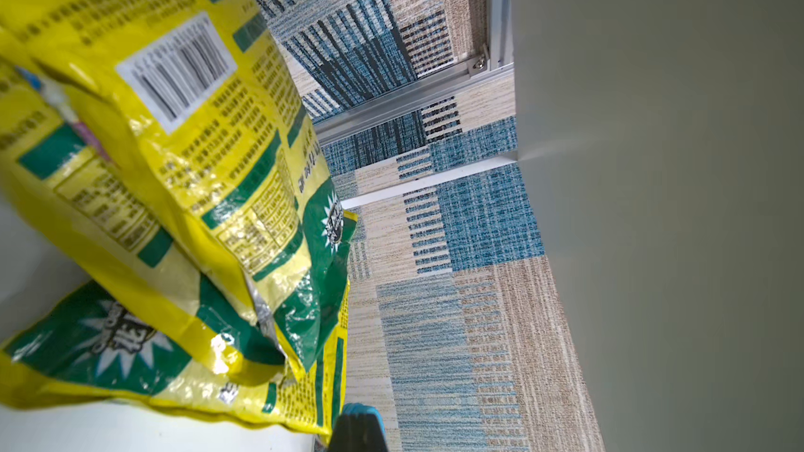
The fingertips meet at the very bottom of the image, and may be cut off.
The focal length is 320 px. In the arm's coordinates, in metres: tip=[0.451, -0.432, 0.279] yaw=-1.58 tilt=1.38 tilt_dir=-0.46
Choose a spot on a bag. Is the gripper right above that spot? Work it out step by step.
Bag: at (158, 47)
Going straight down, the gripper lands at: (172, 443)
Offset right in the picture ≈ -0.084 m
Offset up in the picture ≈ 0.077 m
Picture right, in the arm's axes = (cos(yaw), sin(yaw)) = (cos(-1.58), sin(-1.58)) = (-0.009, -1.000)
Picture up, in the arm's axes = (-sin(yaw), cos(yaw)) = (1.000, -0.009)
Move = offset right · picture right + offset up · picture up = -0.084 · (-0.009, -1.000) + 0.077 · (1.000, -0.009) = (0.078, 0.083) m
New position = tip + move = (0.451, -0.432) + (0.078, 0.083) = (0.529, -0.349) m
Distance to move = √(0.078² + 0.083²) = 0.114 m
Lined up (within 0.02 m)? 0.114 ≥ 0.02, so no
